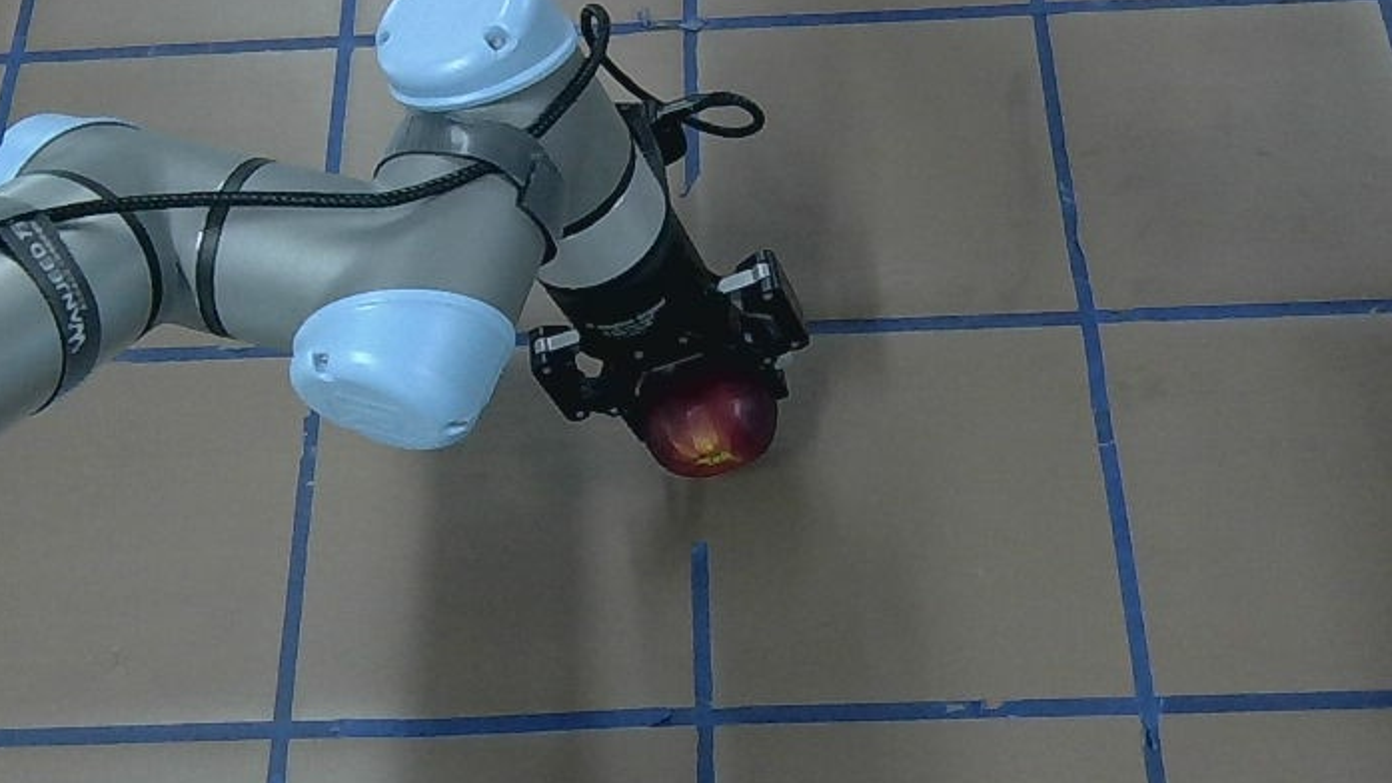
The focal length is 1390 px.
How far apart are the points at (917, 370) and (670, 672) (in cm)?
24.0
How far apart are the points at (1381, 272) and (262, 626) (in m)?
0.719
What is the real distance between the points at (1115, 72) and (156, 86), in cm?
66.6
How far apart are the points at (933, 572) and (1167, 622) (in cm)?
13.4
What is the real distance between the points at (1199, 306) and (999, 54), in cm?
21.9
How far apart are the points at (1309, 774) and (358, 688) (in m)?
0.527
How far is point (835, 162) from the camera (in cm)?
93.4
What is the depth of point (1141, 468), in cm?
83.5
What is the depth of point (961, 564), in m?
0.809
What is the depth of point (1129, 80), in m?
0.945
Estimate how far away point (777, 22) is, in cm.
98.3
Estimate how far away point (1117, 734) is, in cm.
76.9
